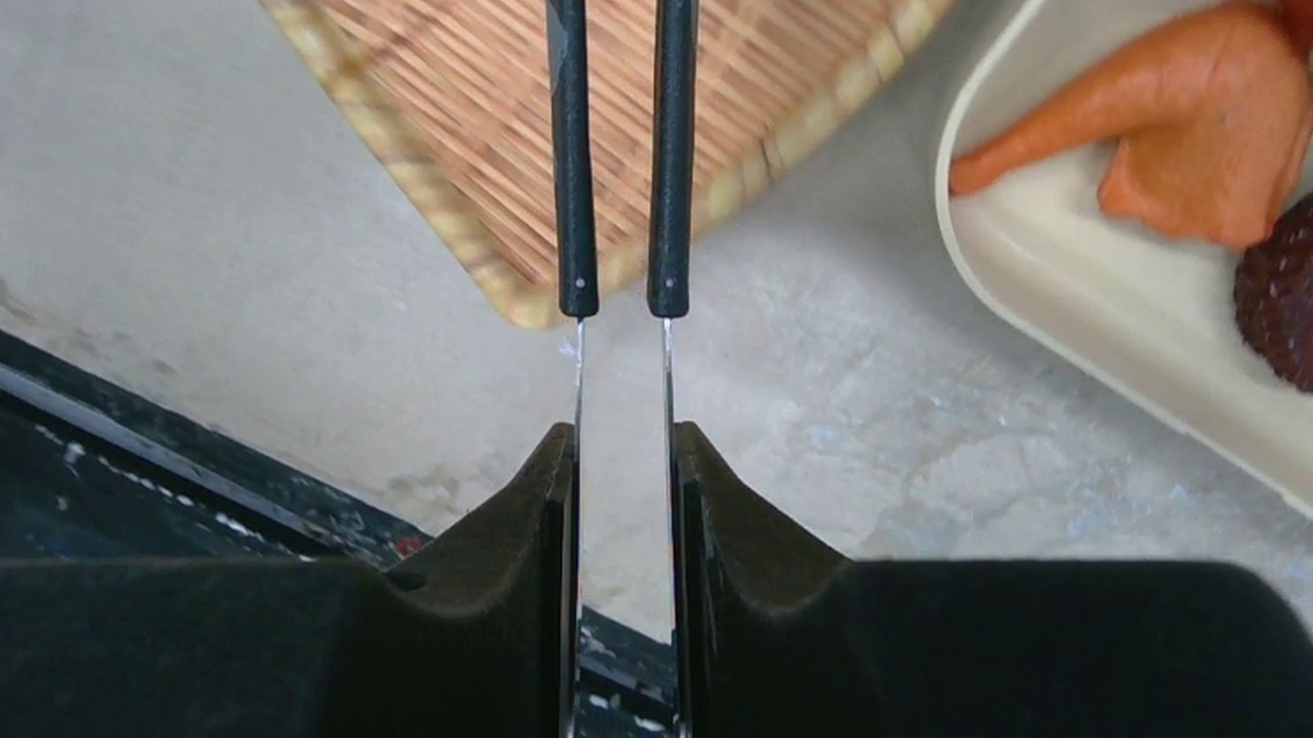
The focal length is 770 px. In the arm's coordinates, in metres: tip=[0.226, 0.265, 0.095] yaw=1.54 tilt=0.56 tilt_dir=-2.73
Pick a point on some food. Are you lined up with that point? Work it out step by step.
Food: at (1299, 270)
Going straight down, the gripper lands at: (704, 330)
Gap right in the picture ~ 0.133 m
Gap up in the picture ~ 0.031 m
Picture right, in the arm's axes = (cos(yaw), sin(yaw)) = (cos(1.54), sin(1.54)) = (0.031, 1.000)
Picture up, in the arm's axes = (-sin(yaw), cos(yaw)) = (-1.000, 0.031)
Move = gap right * picture right + gap up * picture up = 0.133 * (0.031, 1.000) + 0.031 * (-1.000, 0.031) = (-0.027, 0.134) m
New position = tip + move = (0.226, 0.265) + (-0.027, 0.134) = (0.199, 0.399) m
Distance to move = sqrt((-0.027)**2 + 0.134**2) = 0.137 m
Lined up (within 0.02 m)? 0.137 >= 0.02, so no
